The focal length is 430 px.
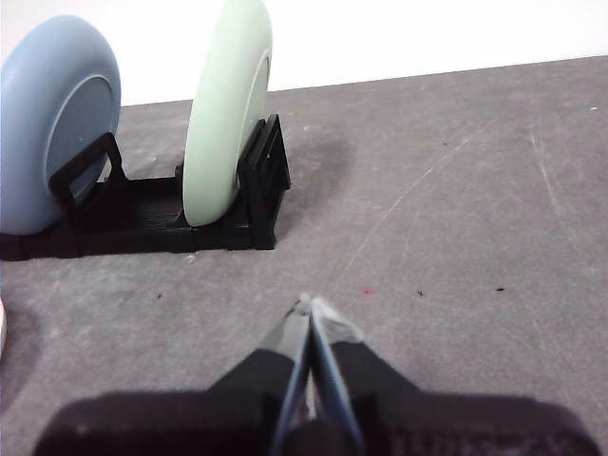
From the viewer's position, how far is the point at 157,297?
33.3 cm

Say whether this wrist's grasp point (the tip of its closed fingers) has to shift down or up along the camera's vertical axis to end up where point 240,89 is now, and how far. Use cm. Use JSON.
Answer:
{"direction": "up", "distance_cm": 11.8}

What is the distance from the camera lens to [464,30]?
67.3cm

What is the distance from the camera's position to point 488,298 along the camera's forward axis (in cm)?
28.7

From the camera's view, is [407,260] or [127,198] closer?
[407,260]

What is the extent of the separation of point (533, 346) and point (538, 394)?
1.30 inches

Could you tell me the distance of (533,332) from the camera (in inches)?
10.25

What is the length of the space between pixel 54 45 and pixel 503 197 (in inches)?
15.05

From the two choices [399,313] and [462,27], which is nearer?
[399,313]

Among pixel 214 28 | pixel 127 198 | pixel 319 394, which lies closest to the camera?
pixel 319 394

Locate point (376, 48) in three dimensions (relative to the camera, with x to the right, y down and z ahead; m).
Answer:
(0.106, -0.291, 0.702)

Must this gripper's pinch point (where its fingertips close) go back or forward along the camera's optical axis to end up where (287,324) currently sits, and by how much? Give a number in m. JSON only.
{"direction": "back", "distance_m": 0.025}

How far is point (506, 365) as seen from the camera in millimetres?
244

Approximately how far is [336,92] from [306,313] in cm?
63.5

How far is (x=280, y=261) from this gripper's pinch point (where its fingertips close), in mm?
219

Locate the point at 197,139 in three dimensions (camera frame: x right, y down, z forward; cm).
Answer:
(-7.4, -5.7, 27.7)

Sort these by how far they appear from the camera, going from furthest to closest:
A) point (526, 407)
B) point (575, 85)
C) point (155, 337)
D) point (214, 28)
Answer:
point (575, 85) → point (155, 337) → point (214, 28) → point (526, 407)

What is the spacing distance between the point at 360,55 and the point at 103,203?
18.86 inches

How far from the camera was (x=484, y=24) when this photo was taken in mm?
665

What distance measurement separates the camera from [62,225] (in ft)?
1.24

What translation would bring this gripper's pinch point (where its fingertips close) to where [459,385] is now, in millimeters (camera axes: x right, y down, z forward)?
(82, 62, 104)

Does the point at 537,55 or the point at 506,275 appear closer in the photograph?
the point at 506,275

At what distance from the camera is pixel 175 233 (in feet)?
1.22

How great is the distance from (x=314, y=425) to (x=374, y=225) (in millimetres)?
279

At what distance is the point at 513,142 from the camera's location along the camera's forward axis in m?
0.47

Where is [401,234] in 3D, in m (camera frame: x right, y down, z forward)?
(0.076, 0.006, 0.360)

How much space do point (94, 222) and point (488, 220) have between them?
35.9 cm
